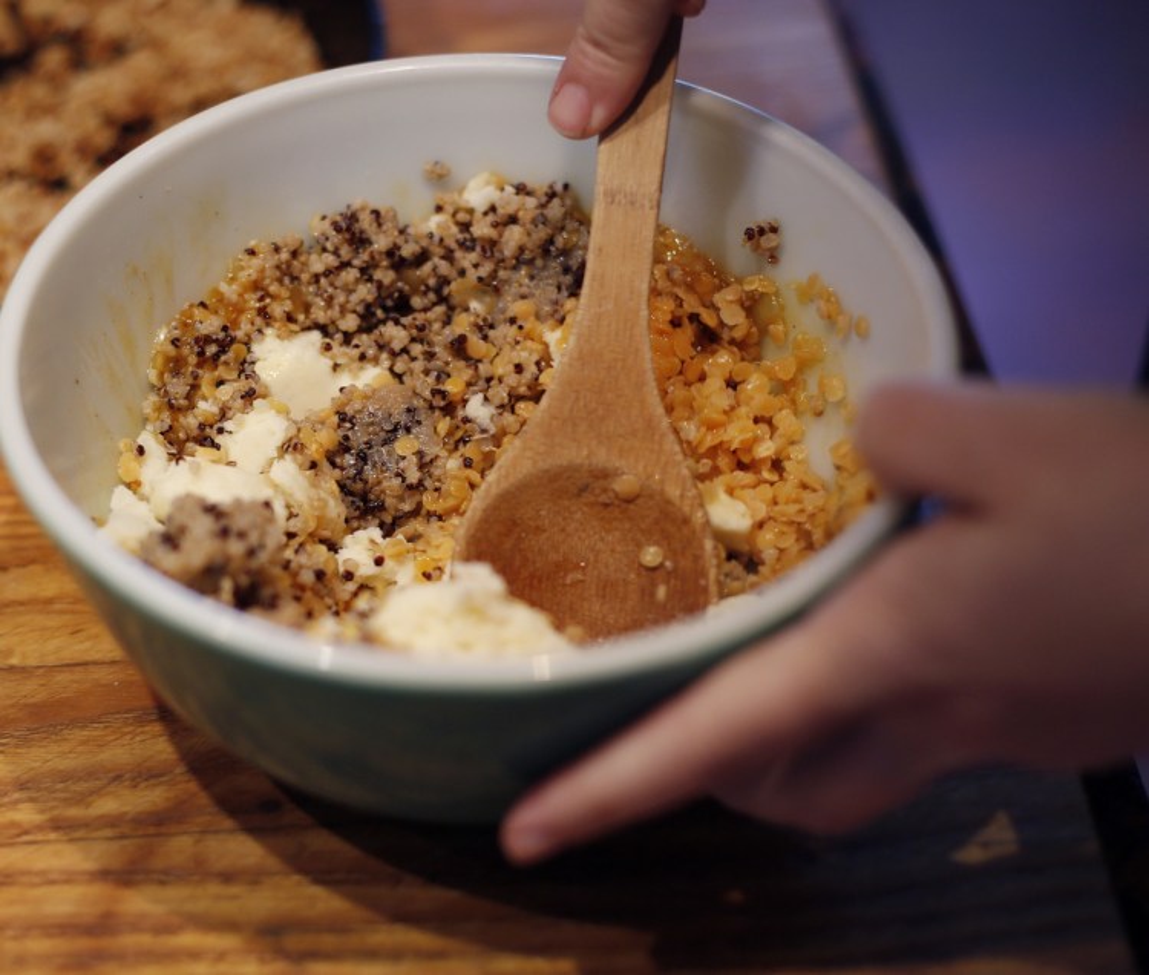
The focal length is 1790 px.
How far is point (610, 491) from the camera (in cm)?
43.2
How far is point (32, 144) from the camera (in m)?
0.55
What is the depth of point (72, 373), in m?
0.42
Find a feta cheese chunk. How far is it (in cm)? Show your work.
Pixel: (463, 618)
Edges: (374, 612), (566, 640)
Span in the image = sqrt((566 - 374)**2 + (640 - 612)**2) = 194 px
Physical span ~ 4.0 cm
Depth = focal length * physical span / span in the image = 1790 * 4.0 / 194 = 36.9 cm
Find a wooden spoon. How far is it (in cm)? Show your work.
Pixel: (604, 428)
Edges: (585, 635), (677, 19)
Span in the image = sqrt((677 - 585)**2 + (635 - 19)**2) = 623 px
Physical span ~ 15.0 cm
Depth = focal length * physical span / span in the image = 1790 * 15.0 / 623 = 43.1 cm
